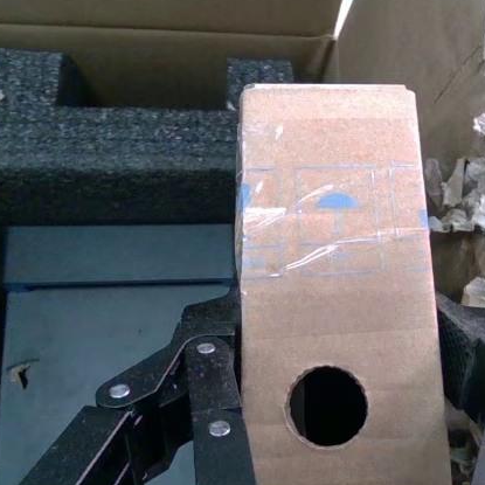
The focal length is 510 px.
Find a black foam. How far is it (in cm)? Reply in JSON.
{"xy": [18, 160], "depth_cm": 26.1}
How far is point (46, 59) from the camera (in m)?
0.283
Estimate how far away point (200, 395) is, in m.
0.099
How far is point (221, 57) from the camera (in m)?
0.311
